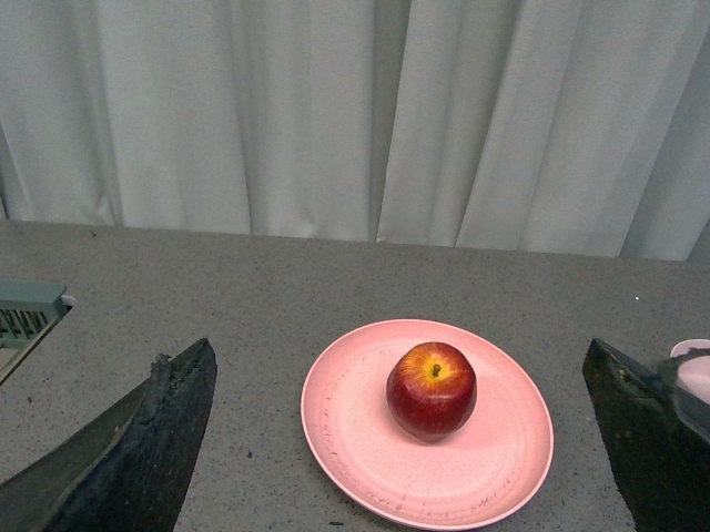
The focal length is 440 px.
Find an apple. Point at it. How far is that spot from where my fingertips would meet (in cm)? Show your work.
Where the fingertips would meet: at (399, 353), depth ~ 10.2 cm
Apple: at (433, 385), depth ~ 37.0 cm
Ahead = object depth - fingertip depth = 37.0 - 10.2 = 26.8 cm
Right of the fingertips ~ 5.6 cm
Down from the fingertips ~ 7.5 cm
Distance = sqrt(ahead**2 + right**2 + down**2) = sqrt(26.8**2 + 5.6**2 + 7.5**2) = 28.4 cm
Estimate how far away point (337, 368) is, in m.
0.456
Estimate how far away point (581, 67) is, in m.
0.562
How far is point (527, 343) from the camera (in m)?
0.533
